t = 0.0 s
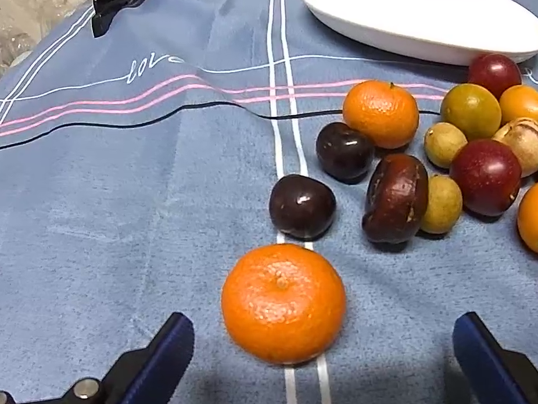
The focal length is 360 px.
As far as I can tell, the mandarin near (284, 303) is 11.4 centimetres from the camera.
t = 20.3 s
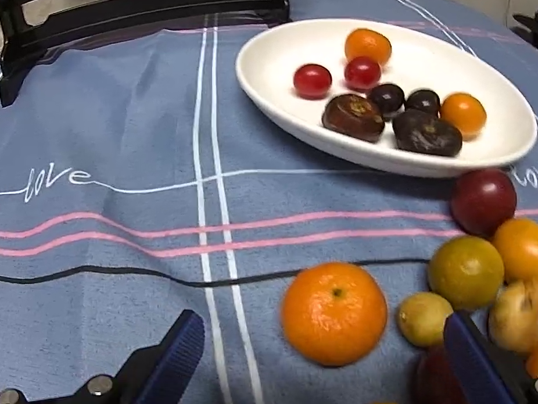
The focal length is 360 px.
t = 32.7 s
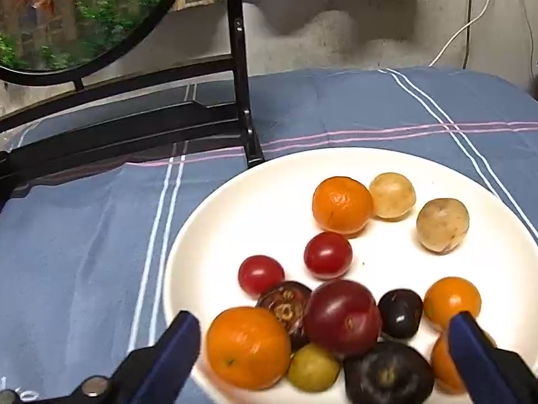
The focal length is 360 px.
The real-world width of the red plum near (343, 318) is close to 3.7 centimetres.
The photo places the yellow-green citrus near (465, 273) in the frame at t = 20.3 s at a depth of 15.1 centimetres.
